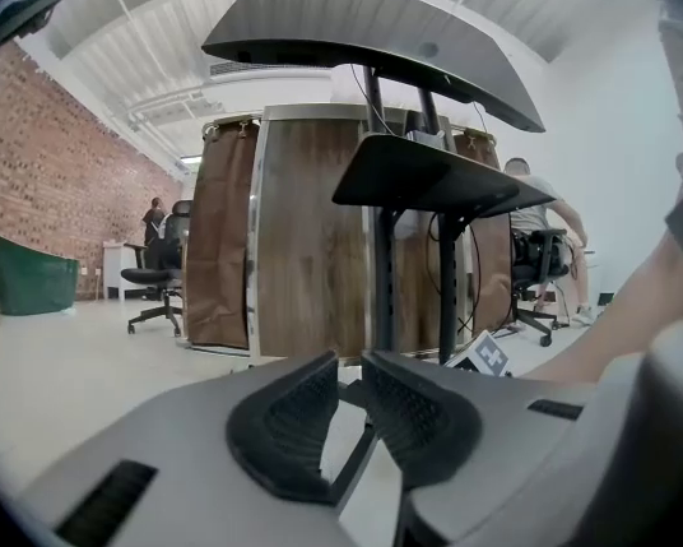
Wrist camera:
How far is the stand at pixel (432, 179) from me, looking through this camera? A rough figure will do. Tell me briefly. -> Depth: 27 centimeters.
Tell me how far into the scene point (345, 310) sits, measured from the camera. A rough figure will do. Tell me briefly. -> Maybe 60 centimeters.
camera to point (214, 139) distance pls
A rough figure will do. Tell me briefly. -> I'd estimate 60 centimeters.
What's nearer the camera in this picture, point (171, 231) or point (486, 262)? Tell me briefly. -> Point (486, 262) is in front.
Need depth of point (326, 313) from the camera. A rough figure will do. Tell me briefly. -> That's 60 centimeters.
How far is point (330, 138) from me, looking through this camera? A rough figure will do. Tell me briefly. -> I'd estimate 60 centimeters.
